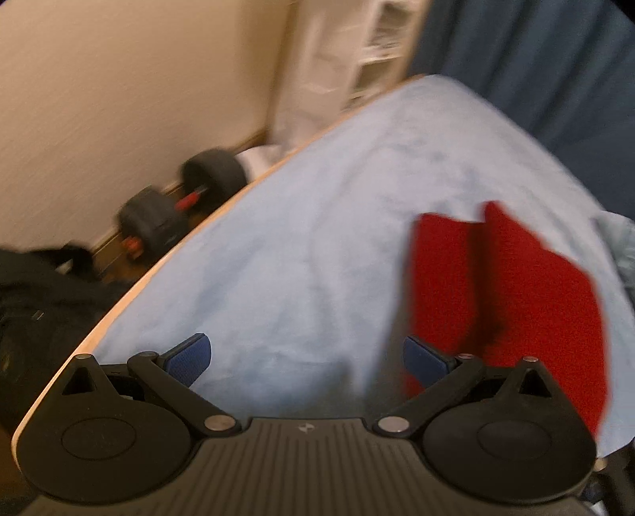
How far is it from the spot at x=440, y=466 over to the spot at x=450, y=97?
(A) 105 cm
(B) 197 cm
A

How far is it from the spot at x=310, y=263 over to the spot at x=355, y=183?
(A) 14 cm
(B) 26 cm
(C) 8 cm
A

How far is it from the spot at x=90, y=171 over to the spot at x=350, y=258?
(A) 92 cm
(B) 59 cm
B

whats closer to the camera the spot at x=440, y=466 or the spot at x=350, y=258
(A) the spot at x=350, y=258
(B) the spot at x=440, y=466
B

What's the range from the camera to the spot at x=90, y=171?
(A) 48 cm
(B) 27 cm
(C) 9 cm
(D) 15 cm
A

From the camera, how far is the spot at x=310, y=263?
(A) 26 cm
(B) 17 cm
A

